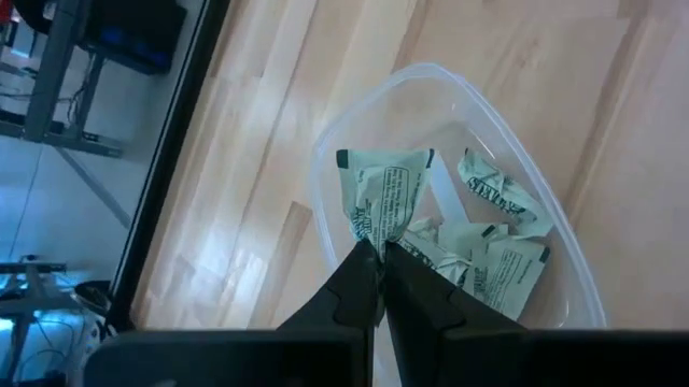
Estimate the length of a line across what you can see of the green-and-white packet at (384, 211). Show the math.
True size: about 3.0 cm
Edge pixels: (384, 152), (384, 247)
Apparent size = 247 - 152 = 95 px
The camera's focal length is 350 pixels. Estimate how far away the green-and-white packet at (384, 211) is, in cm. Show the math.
Distance from the camera = focal length * true size / apparent size = 350 * 3.0 / 95 = 11.1 cm
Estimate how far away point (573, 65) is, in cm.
16.1
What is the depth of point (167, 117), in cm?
36.1
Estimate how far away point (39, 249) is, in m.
3.21
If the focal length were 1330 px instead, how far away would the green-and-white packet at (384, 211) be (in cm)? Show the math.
Distance from the camera = focal length * true size / apparent size = 1330 * 3.0 / 95 = 42.0 cm
